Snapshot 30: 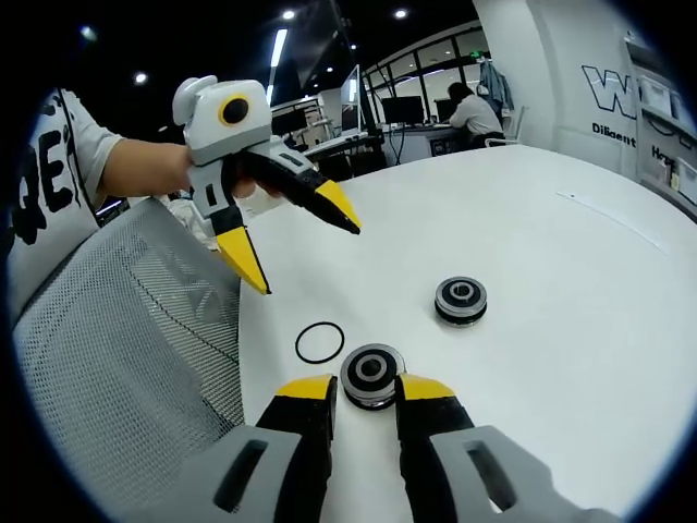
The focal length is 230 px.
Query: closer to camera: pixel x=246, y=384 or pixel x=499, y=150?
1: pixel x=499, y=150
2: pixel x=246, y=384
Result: 2
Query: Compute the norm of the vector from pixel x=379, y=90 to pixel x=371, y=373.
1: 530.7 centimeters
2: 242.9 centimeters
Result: 1
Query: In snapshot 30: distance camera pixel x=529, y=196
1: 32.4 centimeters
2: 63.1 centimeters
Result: 1
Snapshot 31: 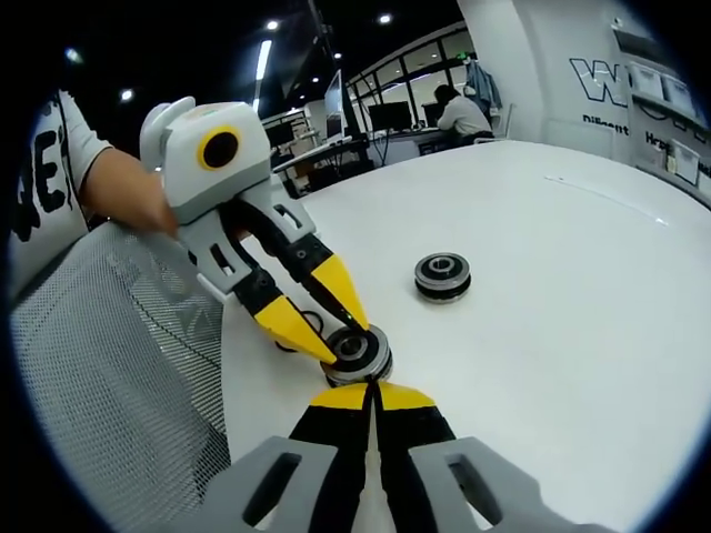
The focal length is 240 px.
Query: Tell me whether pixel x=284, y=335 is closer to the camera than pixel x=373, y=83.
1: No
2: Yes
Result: 2
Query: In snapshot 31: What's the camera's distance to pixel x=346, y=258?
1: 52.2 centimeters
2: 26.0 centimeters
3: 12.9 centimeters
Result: 2
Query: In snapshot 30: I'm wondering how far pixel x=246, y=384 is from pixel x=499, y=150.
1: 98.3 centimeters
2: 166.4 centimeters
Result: 1
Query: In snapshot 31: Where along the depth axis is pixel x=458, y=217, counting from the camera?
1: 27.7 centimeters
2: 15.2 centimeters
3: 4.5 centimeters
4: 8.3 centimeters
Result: 1
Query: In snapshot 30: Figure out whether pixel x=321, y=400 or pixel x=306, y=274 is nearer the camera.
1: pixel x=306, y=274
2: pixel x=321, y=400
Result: 2
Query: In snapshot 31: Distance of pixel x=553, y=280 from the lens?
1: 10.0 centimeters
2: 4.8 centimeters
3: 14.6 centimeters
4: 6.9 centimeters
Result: 3
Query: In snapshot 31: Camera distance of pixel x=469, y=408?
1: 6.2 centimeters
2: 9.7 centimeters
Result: 2
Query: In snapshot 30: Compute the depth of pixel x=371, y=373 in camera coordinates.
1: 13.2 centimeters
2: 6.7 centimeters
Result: 1
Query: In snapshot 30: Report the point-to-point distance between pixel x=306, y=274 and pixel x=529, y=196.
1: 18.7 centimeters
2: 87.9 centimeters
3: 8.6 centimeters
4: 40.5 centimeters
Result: 4
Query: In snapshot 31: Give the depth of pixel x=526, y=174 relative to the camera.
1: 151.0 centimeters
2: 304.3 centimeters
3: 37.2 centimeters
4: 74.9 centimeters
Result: 3
